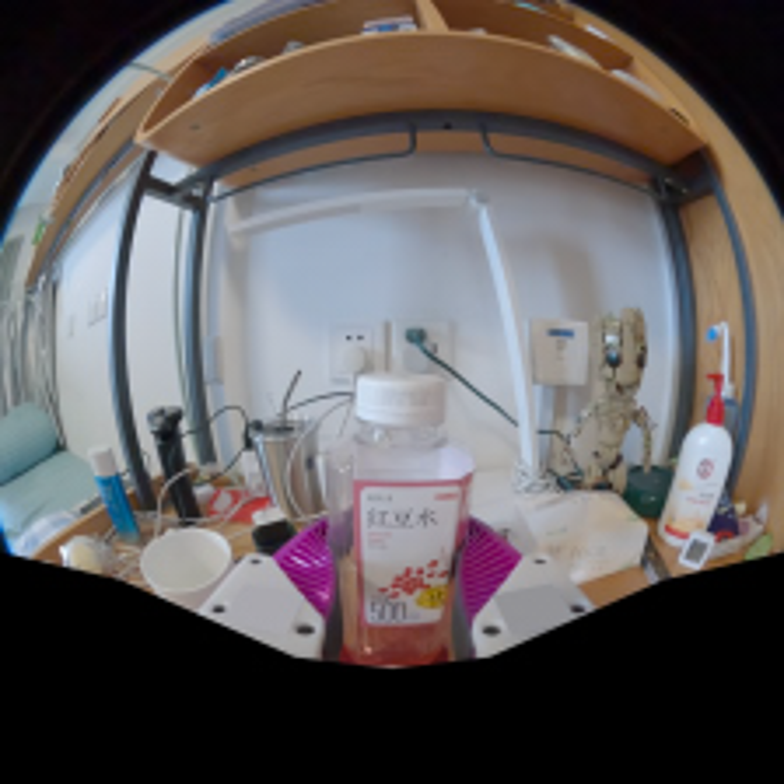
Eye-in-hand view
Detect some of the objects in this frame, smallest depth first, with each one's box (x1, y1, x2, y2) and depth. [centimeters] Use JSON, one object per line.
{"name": "white bowl", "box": [140, 528, 231, 609], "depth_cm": 16.3}
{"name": "white plastic bag", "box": [508, 490, 648, 584], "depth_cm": 20.6}
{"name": "robot figurine", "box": [567, 308, 654, 494], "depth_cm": 23.8}
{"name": "stainless steel cup", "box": [252, 420, 326, 522], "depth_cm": 30.6}
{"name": "white desk lamp", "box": [231, 189, 542, 486], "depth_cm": 33.3}

